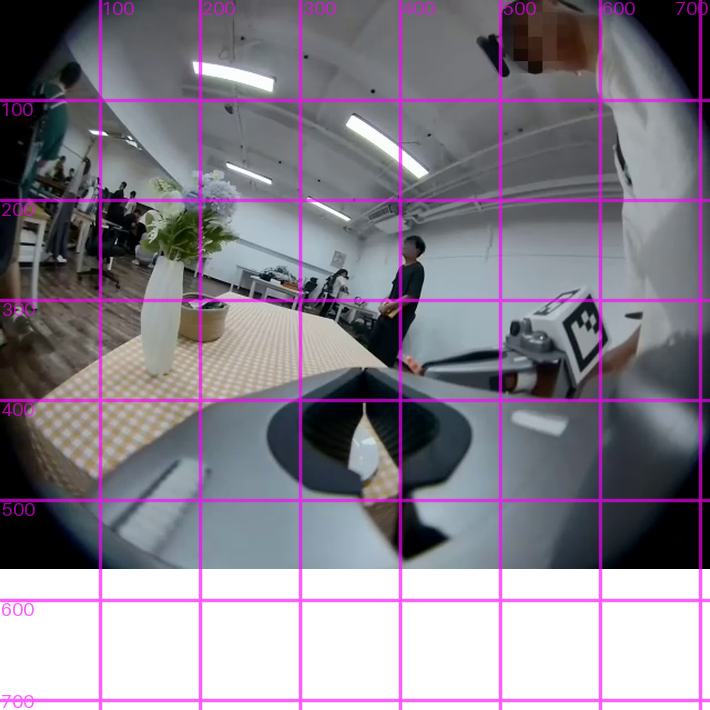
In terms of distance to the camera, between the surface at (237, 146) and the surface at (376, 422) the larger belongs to the surface at (237, 146).
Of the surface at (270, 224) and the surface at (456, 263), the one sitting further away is the surface at (270, 224).
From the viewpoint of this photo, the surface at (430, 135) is 1.89 m away.
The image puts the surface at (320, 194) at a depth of 4.13 m.
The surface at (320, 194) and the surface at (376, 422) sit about 4.86 m from each other.
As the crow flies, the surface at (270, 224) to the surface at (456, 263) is 5.04 m.
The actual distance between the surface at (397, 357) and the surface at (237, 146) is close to 5.94 m.
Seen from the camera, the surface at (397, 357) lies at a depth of 2.99 m.
